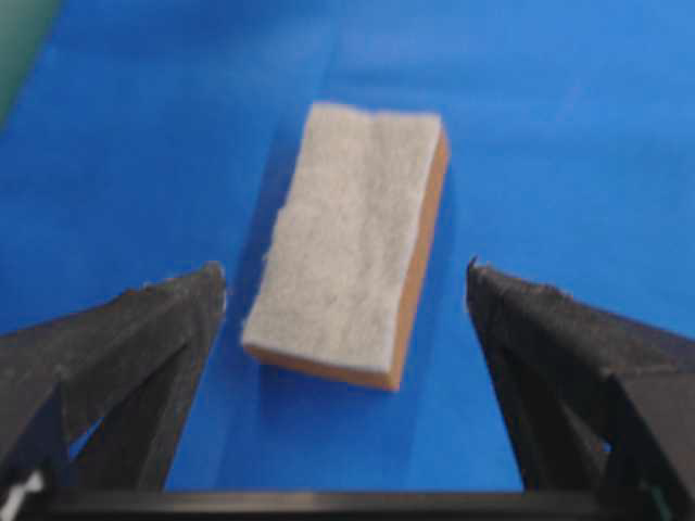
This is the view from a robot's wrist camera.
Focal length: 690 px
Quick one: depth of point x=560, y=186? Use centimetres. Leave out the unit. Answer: 26.2
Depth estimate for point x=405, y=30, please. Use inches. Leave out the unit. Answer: 12.0
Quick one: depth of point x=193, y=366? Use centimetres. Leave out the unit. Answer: 14.7
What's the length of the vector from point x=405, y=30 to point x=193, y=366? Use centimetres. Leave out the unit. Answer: 21.0
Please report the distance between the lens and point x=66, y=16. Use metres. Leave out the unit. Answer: 0.380
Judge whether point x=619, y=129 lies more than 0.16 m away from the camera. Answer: yes
